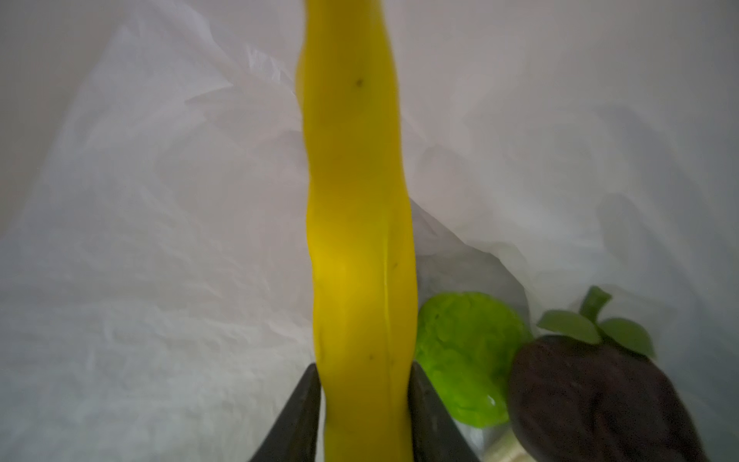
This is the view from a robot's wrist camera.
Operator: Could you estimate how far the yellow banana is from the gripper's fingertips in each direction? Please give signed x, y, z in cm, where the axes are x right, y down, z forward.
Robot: [0.0, -5.0, -2.7]
